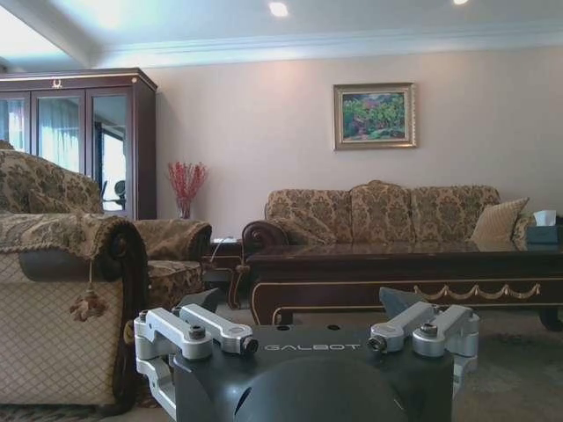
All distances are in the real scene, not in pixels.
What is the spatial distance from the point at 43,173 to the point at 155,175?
1742 millimetres

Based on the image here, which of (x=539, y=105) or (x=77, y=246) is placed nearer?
(x=77, y=246)

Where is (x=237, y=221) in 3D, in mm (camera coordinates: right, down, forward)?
(-415, 61, 3260)

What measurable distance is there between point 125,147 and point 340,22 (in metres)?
2.208

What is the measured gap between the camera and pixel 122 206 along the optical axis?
2989 mm

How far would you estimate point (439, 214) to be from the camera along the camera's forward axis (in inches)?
111.42

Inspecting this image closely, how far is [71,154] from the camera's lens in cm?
303.0

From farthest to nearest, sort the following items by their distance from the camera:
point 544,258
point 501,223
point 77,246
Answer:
point 501,223
point 544,258
point 77,246

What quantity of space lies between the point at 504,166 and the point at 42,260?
11.546ft

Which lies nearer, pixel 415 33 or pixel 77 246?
pixel 77 246

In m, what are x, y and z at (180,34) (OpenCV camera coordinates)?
(-0.950, -1.698, 3.219)

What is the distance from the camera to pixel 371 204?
9.578 feet

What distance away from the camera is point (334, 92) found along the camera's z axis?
3.247 m

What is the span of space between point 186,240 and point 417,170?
7.574ft

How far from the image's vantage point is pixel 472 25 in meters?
3.150

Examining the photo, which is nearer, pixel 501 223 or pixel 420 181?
pixel 501 223

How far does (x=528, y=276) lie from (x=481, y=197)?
1863 millimetres

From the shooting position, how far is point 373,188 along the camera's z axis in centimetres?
298.8

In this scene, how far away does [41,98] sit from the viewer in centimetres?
303.9

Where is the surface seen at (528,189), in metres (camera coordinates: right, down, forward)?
(2.241, -0.237, 3.110)

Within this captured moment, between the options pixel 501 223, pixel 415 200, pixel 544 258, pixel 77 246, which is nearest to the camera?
pixel 77 246

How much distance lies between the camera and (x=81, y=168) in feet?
9.628

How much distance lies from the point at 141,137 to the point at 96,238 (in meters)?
2.315
